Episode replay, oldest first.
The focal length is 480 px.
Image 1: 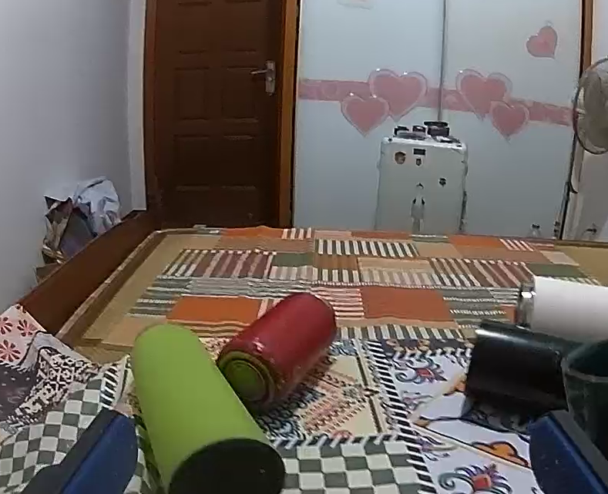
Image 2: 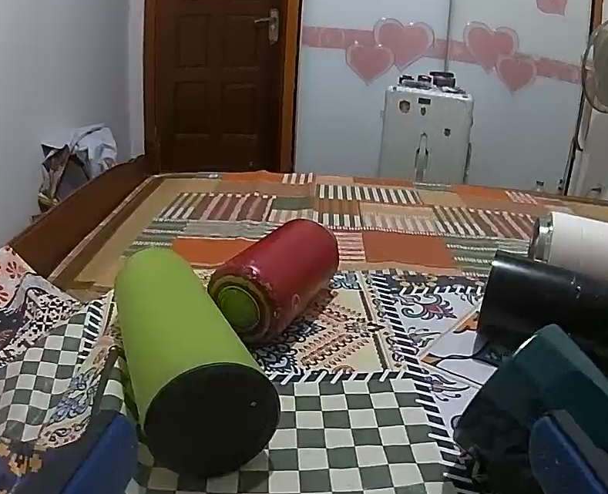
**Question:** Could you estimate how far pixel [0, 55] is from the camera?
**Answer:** 1.32m

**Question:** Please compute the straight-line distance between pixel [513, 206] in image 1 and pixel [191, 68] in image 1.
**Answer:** 1.99m

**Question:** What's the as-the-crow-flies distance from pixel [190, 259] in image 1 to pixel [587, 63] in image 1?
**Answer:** 2.17m

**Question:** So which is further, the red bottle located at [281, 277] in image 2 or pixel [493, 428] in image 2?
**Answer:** The red bottle located at [281, 277] in image 2

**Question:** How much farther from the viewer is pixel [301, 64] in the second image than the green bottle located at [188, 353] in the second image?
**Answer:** 1.89m

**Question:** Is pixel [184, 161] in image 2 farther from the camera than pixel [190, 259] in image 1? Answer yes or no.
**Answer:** Yes

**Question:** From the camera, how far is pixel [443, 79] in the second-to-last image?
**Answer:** 2.10m

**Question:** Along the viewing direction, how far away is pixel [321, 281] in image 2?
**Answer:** 0.35m

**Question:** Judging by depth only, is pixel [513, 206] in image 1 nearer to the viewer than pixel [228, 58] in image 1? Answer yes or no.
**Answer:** Yes

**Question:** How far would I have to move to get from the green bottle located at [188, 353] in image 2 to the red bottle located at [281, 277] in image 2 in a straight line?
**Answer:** 0.12m

